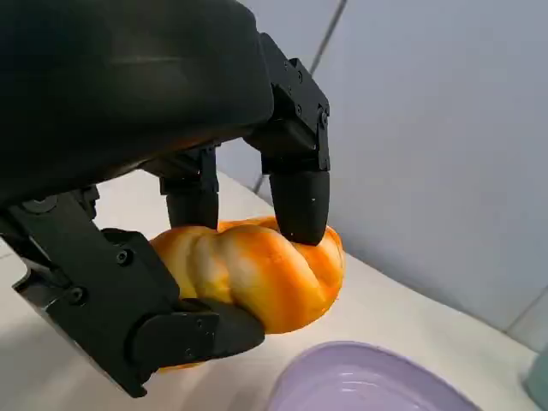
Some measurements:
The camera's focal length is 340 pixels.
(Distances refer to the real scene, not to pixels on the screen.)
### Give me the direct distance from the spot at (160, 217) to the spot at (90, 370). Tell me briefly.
Roughly 17.5 cm.

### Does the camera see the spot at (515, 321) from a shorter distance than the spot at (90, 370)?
No.

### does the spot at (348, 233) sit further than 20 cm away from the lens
Yes.

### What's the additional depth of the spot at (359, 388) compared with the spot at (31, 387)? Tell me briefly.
Depth difference is 7.6 cm.

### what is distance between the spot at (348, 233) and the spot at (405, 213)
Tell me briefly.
I'd say 8.0 cm.

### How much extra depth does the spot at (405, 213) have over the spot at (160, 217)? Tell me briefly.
Roughly 12.1 cm farther from the camera.

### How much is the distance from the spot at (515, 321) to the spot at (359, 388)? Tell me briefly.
Roughly 33.2 cm.

